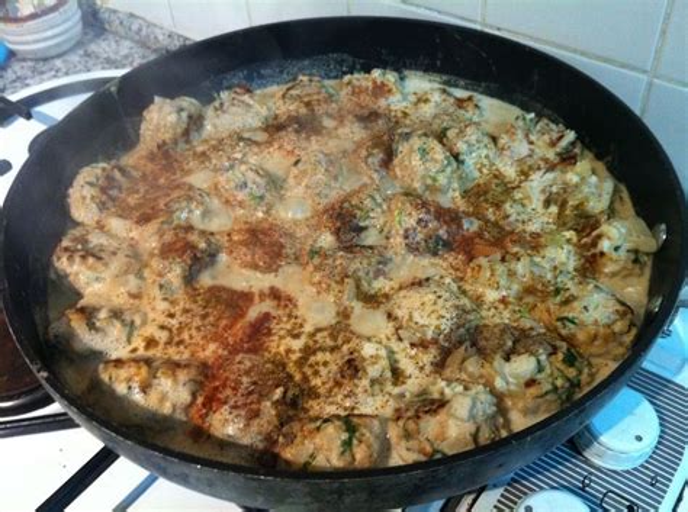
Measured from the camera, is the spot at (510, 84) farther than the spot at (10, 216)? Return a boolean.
true
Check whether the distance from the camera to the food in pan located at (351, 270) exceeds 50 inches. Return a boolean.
false
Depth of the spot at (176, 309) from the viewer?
21.8 inches
